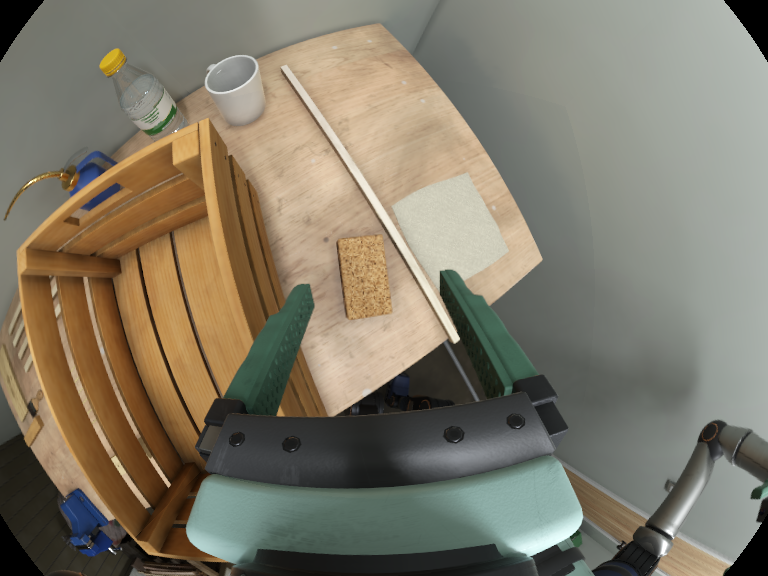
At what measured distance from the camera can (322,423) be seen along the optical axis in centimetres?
5.8

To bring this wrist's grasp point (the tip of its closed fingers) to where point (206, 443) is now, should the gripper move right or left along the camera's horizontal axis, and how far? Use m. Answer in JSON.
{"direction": "left", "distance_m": 0.047}

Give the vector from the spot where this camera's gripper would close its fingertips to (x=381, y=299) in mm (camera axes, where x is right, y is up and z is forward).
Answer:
(2, -15, 192)

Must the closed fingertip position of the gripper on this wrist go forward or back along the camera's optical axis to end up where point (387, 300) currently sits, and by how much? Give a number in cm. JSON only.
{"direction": "forward", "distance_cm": 19.4}

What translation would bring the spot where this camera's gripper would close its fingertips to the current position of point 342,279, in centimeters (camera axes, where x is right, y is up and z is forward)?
(-4.9, 1.2, 18.3)

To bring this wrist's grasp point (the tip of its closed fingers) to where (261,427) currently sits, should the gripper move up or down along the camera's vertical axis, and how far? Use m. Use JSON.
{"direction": "down", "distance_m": 0.035}

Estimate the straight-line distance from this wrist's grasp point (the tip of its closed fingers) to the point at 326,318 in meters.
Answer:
0.22

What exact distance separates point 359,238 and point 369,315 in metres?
0.10

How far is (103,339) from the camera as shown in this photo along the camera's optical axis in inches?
8.96

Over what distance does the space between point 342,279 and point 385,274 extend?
5.8cm

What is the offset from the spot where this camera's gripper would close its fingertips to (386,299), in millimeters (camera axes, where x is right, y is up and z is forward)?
(9, -15, 194)

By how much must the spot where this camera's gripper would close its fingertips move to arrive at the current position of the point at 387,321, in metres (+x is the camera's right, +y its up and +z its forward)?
(0.011, -0.049, 0.224)

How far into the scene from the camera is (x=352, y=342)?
38.1 cm

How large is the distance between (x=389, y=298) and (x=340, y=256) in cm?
8.7

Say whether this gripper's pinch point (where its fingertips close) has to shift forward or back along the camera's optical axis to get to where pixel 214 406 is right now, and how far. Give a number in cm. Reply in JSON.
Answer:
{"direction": "back", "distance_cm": 9.8}

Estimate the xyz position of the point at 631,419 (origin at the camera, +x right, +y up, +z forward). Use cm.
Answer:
(79.3, -42.1, 52.2)

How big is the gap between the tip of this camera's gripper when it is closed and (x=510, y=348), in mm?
97

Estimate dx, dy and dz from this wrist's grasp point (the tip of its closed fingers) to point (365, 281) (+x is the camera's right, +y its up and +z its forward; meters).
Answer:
(-0.019, 0.009, 0.187)

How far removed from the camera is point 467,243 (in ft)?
1.38

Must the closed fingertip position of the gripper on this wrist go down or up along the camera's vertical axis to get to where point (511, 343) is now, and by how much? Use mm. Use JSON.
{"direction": "down", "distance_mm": 21}
